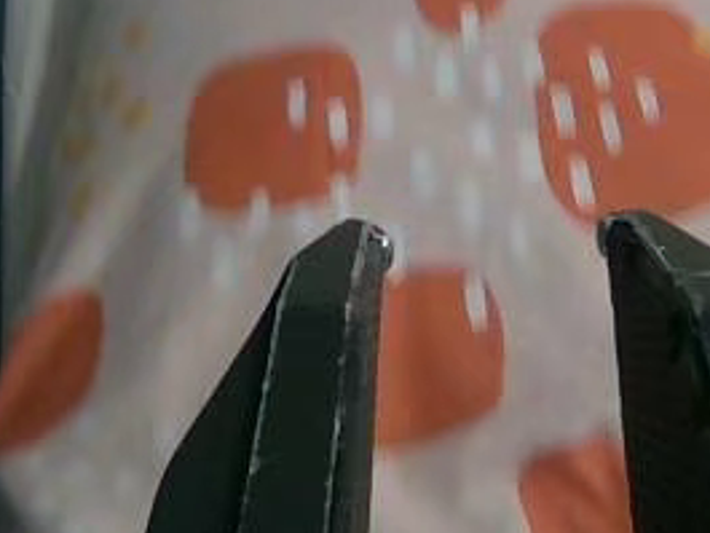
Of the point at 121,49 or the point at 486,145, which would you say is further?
the point at 121,49

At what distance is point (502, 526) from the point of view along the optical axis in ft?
0.968

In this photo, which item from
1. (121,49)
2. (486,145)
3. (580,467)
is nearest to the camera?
(580,467)

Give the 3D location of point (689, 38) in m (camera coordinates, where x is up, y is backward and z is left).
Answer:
(0.077, -0.364, -0.115)

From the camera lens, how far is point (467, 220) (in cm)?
34.0

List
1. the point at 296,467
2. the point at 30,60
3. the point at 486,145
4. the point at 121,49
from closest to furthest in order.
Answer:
the point at 296,467 → the point at 486,145 → the point at 121,49 → the point at 30,60

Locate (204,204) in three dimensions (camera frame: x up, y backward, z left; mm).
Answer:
(20, -363, 48)

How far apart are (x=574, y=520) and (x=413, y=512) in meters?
0.042

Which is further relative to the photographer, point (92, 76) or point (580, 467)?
point (92, 76)

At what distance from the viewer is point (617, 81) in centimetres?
35.6

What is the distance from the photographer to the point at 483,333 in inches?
12.63

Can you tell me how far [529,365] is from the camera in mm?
313

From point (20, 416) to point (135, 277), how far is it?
56 millimetres

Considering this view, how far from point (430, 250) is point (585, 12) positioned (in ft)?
0.353

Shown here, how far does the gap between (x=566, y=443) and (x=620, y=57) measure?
13.6cm

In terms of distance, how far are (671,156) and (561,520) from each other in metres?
0.119

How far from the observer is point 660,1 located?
1.227 ft

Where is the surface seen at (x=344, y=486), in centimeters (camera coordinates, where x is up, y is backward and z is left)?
(-1.5, -7.7, 0.0)

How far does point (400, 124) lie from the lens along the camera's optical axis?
362 mm

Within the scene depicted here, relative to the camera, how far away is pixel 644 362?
0.097m

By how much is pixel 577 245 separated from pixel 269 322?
0.822ft

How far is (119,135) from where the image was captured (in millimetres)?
400
